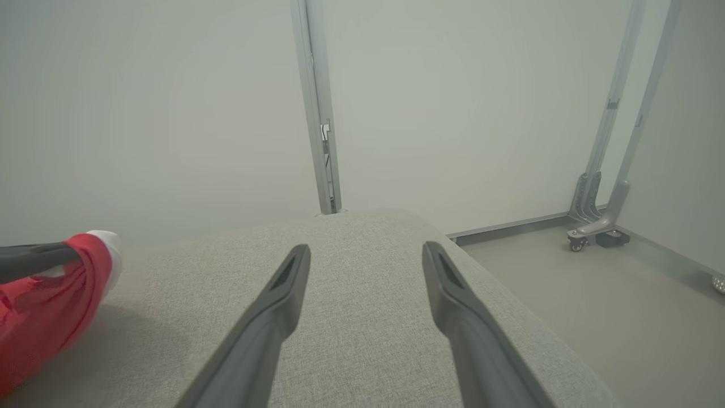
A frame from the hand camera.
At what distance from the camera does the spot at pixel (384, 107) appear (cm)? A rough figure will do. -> approx. 76 cm
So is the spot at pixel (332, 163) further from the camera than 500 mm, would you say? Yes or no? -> yes
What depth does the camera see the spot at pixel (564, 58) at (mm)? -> approx. 825 mm
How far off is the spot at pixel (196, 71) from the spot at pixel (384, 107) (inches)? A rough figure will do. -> approx. 18 in
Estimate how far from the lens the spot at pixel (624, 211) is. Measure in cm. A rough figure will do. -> approx. 92 cm
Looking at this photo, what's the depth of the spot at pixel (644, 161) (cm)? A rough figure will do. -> approx. 83 cm
